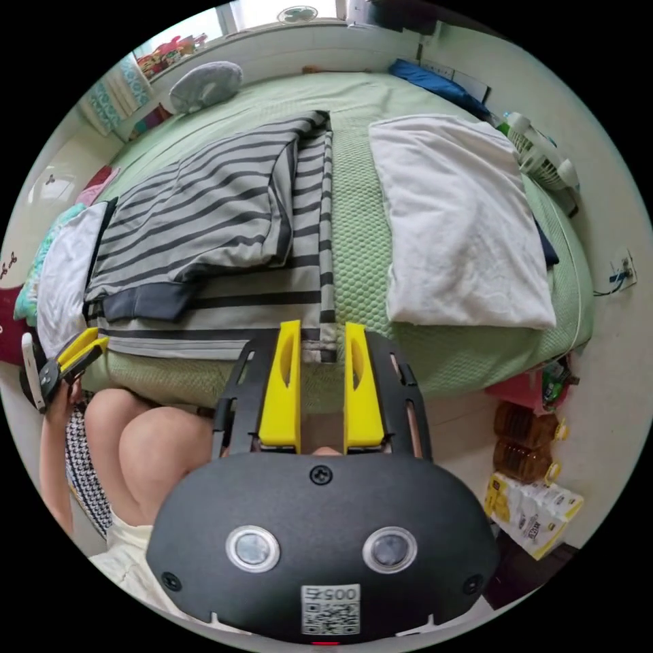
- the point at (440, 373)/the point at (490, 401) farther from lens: the point at (490, 401)
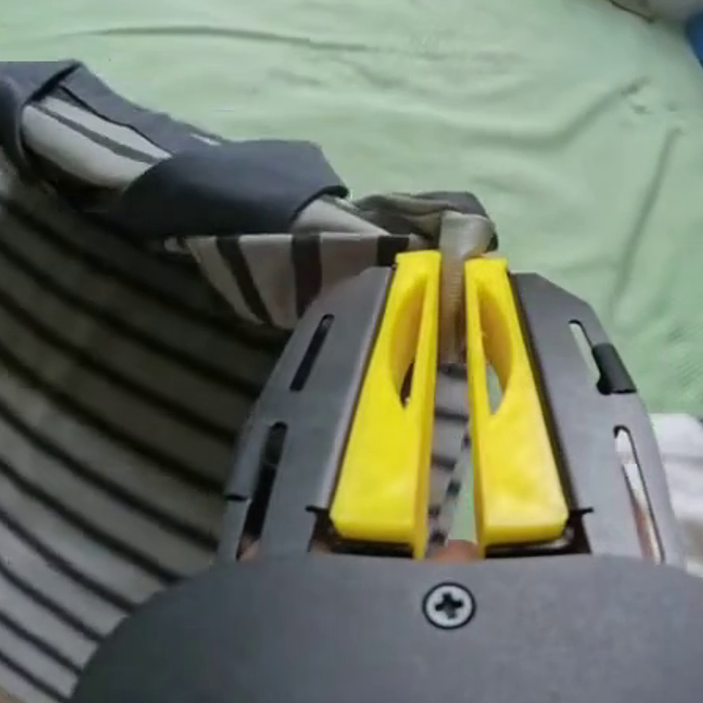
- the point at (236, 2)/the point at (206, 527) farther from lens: the point at (236, 2)
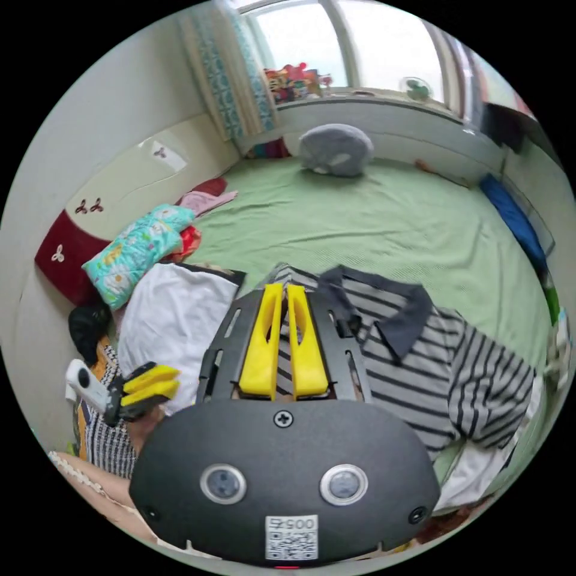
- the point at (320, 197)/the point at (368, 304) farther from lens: the point at (320, 197)
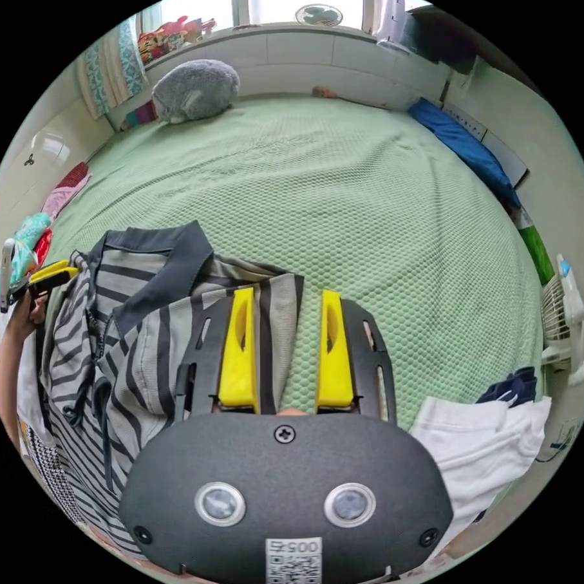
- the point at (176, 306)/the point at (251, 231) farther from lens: the point at (251, 231)
